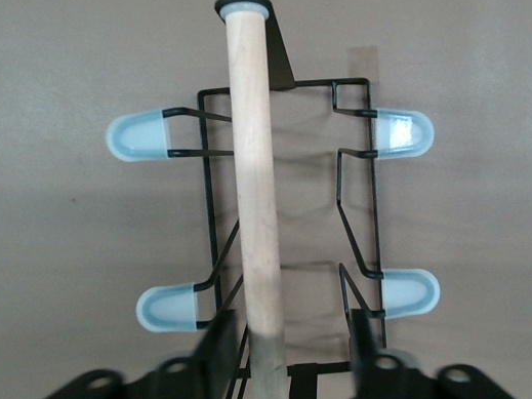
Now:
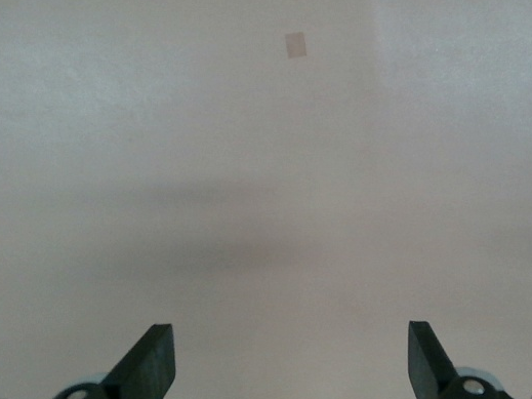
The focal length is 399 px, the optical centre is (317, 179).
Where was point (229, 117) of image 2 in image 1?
hidden
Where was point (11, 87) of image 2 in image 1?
out of view
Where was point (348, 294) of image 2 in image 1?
out of view
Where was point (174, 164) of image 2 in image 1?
[145, 245]
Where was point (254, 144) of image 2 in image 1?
[283, 221]
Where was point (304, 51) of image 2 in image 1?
[378, 77]
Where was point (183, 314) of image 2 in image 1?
out of view
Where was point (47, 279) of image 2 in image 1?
out of view
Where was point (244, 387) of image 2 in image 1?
out of view
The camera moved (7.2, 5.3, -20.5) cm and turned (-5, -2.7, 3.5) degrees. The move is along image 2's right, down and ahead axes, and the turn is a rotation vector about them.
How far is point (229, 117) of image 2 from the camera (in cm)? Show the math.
Same point in image 1: hidden, so can't triangulate
Estimated depth ≈ 52.1 cm
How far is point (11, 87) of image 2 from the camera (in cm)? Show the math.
Same point in image 1: out of view, so can't triangulate
Estimated depth ≈ 52.7 cm
